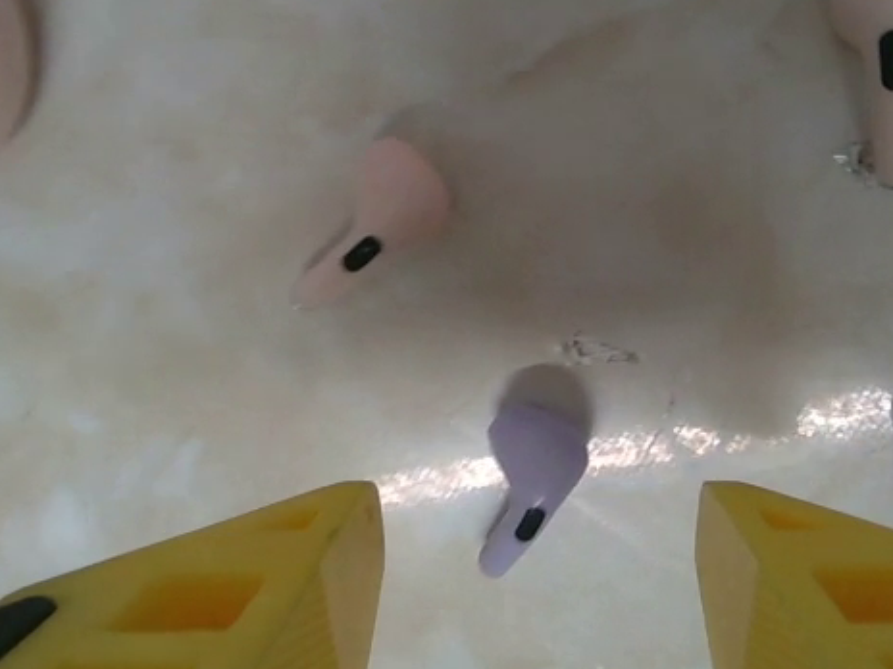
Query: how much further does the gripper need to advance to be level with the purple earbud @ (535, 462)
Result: 2 cm
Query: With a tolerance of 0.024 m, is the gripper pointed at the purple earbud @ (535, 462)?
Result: yep
